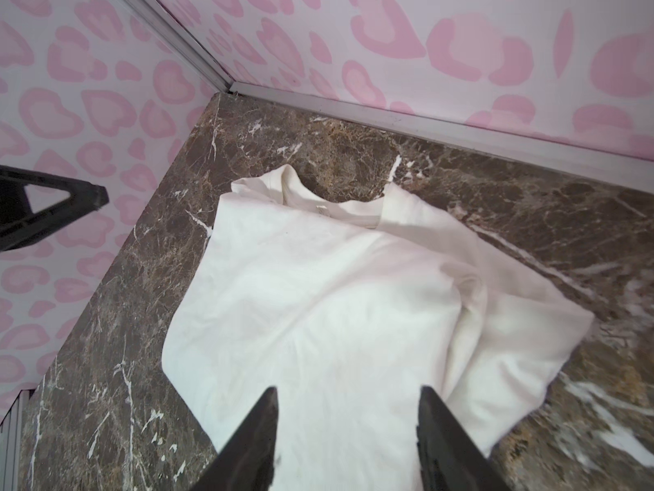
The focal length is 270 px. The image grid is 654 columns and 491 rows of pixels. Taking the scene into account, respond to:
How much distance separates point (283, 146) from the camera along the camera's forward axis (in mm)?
370

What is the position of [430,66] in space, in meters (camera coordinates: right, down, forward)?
(0.085, -0.136, 0.219)

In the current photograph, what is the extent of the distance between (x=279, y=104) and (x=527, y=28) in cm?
34.5

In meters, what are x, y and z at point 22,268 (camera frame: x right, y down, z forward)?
(-0.548, 0.038, 0.536)

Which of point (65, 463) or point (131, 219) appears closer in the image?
point (65, 463)

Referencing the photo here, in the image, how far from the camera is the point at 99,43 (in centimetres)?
47.7

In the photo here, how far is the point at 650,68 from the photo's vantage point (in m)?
0.13

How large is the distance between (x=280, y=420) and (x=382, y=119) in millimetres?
276

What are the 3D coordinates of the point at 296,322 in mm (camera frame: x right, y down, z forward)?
(-24, 59, 229)

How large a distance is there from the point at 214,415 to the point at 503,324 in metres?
0.25

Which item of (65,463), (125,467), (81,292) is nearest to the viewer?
(125,467)

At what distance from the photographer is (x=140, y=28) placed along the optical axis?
0.50 meters

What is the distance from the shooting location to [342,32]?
9.96 inches

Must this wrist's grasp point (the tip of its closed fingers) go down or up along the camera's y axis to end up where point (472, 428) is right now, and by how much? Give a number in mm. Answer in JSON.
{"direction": "down", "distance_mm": 39}

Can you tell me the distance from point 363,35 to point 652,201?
0.23 m

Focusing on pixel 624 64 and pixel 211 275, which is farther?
pixel 211 275

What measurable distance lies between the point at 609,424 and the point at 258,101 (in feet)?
1.74

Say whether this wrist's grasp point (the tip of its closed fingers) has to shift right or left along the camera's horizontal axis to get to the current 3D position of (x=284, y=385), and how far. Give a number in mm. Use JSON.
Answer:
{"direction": "left", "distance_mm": 40}

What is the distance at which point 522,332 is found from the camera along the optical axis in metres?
0.14

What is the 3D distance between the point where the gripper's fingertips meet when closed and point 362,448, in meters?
0.09

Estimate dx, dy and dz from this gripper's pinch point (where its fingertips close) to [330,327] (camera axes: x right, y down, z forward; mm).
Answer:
(-4, 3, 101)

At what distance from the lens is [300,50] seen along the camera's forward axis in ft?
1.06

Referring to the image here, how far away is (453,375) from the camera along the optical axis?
0.471 feet

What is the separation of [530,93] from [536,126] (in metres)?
0.03

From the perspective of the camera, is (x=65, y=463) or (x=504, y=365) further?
(x=65, y=463)

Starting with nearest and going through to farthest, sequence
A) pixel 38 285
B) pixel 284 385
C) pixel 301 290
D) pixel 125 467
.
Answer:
pixel 284 385
pixel 301 290
pixel 125 467
pixel 38 285

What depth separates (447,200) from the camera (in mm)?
215
